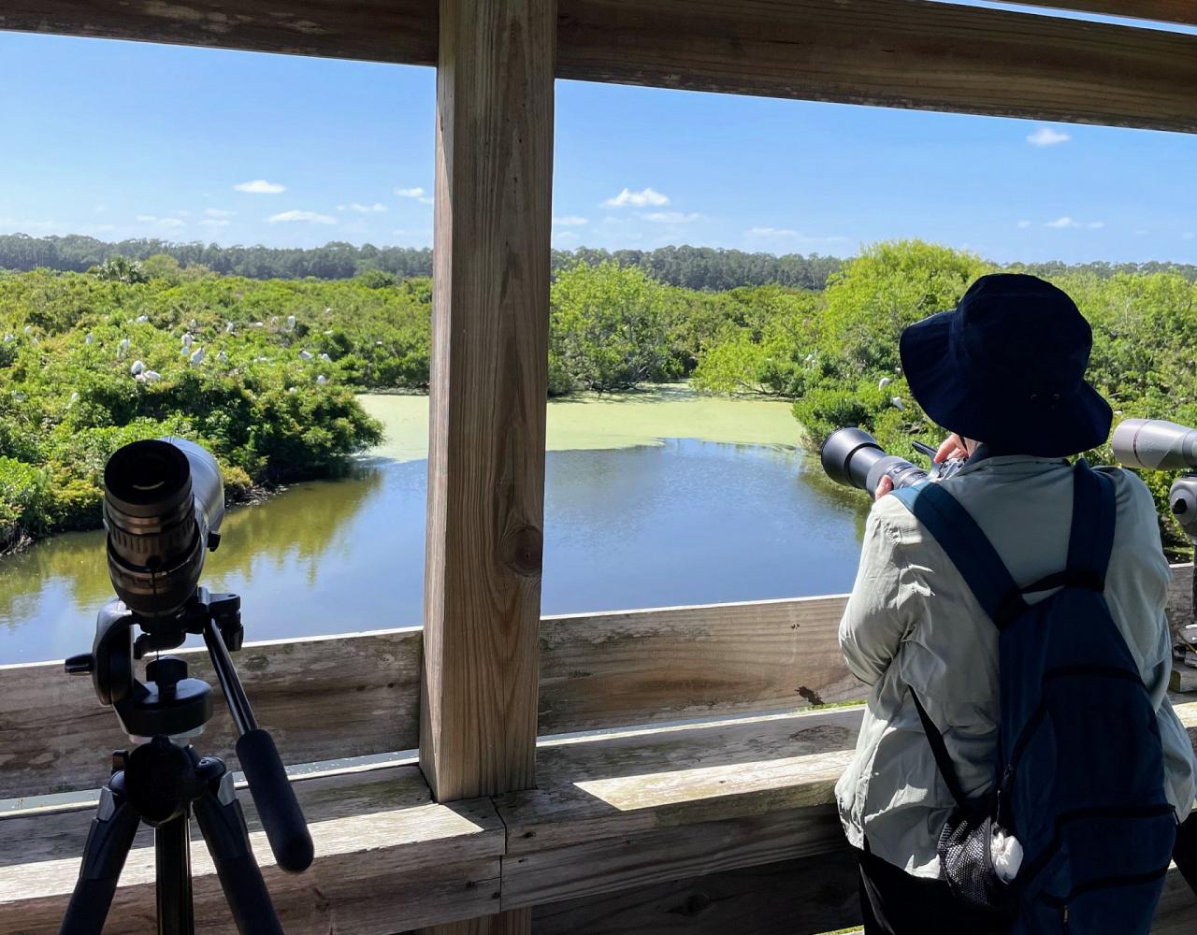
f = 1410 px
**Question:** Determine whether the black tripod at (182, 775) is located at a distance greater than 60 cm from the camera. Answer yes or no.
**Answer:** Yes.

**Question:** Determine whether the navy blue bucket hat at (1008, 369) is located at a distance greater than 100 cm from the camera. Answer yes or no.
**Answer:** Yes.

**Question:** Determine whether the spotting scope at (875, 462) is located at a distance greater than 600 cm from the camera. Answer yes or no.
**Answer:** No.

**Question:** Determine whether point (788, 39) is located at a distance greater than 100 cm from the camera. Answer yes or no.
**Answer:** Yes.

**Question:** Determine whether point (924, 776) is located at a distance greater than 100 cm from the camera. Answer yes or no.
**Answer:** Yes.

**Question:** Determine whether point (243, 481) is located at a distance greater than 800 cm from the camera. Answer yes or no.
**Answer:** No.

